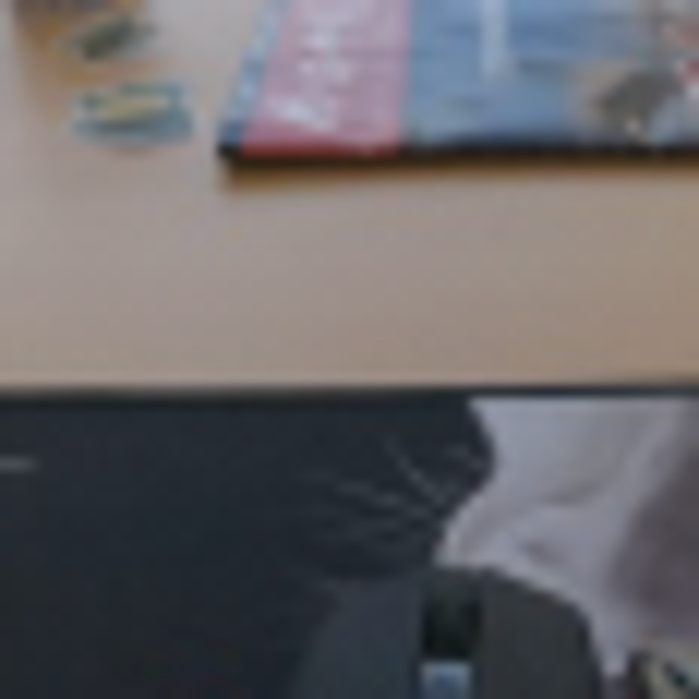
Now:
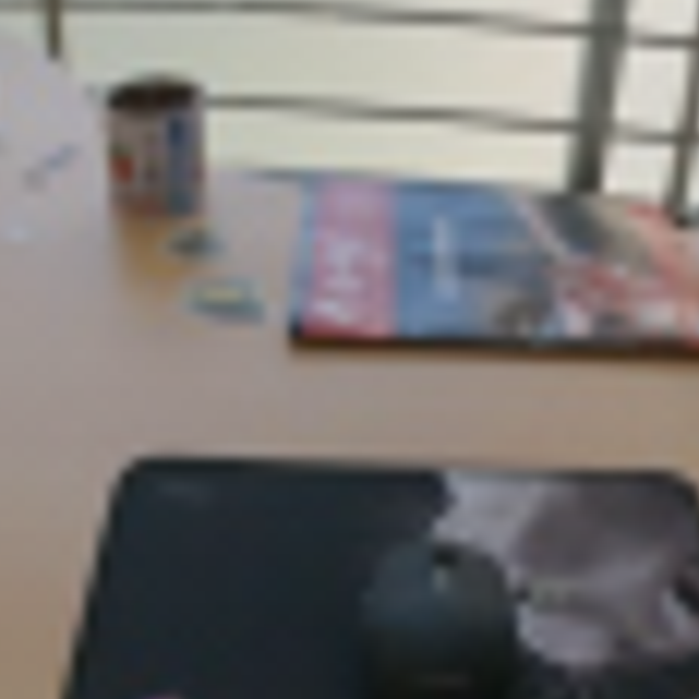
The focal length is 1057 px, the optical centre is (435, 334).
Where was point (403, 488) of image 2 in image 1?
[397, 431]
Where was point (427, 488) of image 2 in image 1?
[444, 428]
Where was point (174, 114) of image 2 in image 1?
out of view
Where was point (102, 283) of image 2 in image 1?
out of view
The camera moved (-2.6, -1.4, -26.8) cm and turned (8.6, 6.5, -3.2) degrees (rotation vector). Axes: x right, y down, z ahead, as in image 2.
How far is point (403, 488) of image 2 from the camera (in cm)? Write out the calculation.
Same point in image 1: (397, 431)
Lens distortion: small
With the camera's turn undone = (397, 431) rotated by (-8.6, -6.5, 3.2) degrees = (263, 591)
Disparity in x = 263 - 403 = -140 px
Pixels from centre = 263 - 435 = -172 px
Depth = (focal length * move right - pixels from centre * move ahead) / disparity = (1057 * (-2.6) - (-172) * (-26.8)) / (-140) = (-2748.2 - 4609.6) / (-140) = -7357.8 / (-140) = 52.6 cm
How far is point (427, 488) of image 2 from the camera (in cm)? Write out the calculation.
Same point in image 1: (444, 428)
Lens distortion: small
With the camera's turn undone = (444, 428) rotated by (-8.6, -6.5, 3.2) degrees = (312, 589)
Disparity in x = 312 - 427 = -115 px
Pixels from centre = 312 - 435 = -123 px
Depth = (focal length * move right - pixels from centre * move ahead) / disparity = (1057 * (-2.6) - (-123) * (-26.8)) / (-115) = (-2748.2 - 3296.4) / (-115) = -6044.6 / (-115) = 52.6 cm
